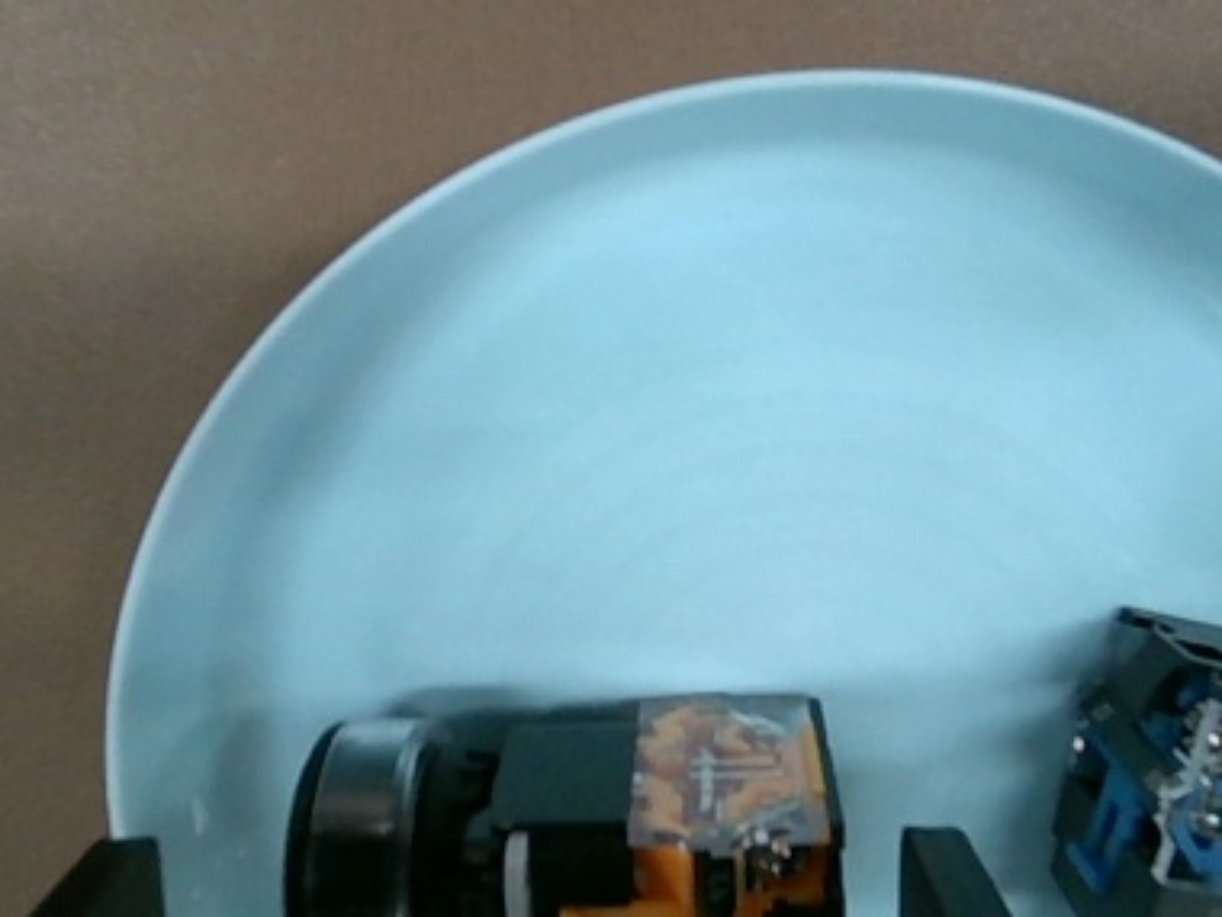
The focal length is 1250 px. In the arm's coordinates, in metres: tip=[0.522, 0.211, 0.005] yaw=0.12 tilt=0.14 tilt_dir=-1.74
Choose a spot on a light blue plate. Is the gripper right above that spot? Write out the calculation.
Light blue plate: at (834, 387)
Spot straight below the gripper: (540, 858)
Error right in the image ≈ 0.039 m
Error up in the image ≈ 0.060 m
Image right, in the arm's axes = (cos(yaw), sin(yaw)) = (cos(0.12), sin(0.12)) = (0.993, 0.120)
Image up, in the arm's axes = (-sin(yaw), cos(yaw)) = (-0.120, 0.993)
Move = error right * image right + error up * image up = 0.039 * (0.993, 0.120) + 0.060 * (-0.120, 0.993) = (0.032, 0.064) m
New position = tip + move = (0.522, 0.211) + (0.032, 0.064) = (0.554, 0.275) m
Length of the move = sqrt(0.032^2 + 0.064^2) = 0.072 m
Lined up (within 0.02 m)? 0.072 >= 0.02, so no
